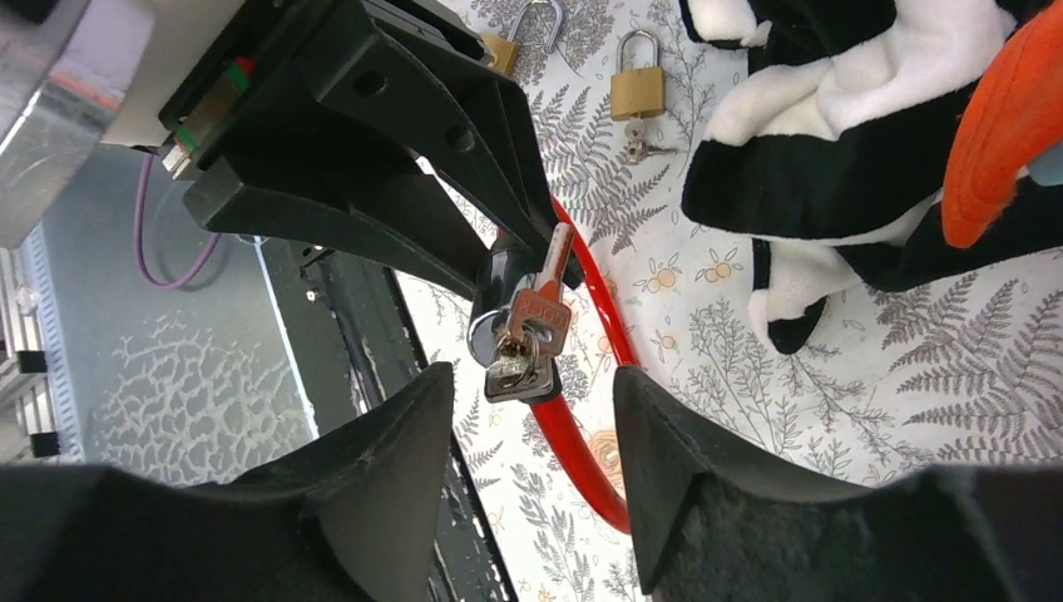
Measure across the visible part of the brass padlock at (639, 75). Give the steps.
Real size: about 3.6 cm
Opposite edges: (612, 75), (663, 75)
Size in pixels = 663 - 612 = 51 px
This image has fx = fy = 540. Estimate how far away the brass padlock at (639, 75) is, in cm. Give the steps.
Depth = focal length * real size / size in pixels = 540 * 3.6 / 51 = 38.1 cm
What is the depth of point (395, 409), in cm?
10.6
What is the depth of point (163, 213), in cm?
59.3
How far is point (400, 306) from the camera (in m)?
0.454
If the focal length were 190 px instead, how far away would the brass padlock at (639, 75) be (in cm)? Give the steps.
Depth = focal length * real size / size in pixels = 190 * 3.6 / 51 = 13.4 cm
